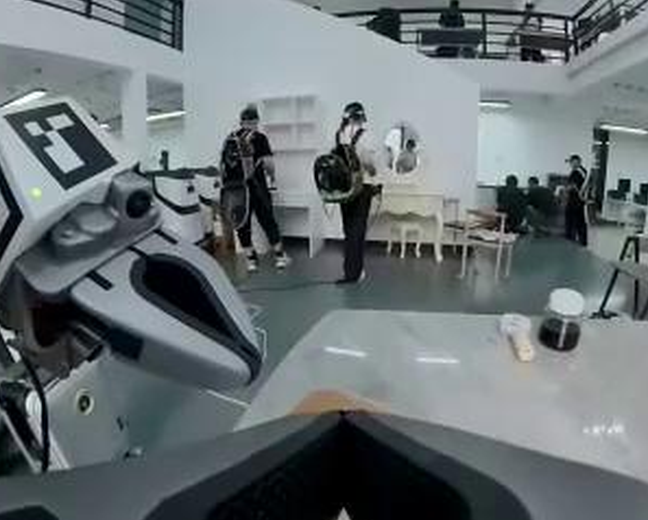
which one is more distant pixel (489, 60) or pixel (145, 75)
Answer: Pixel (489, 60).
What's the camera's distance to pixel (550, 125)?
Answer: ~4.07 m.
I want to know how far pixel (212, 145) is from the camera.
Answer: ~3.82 m.
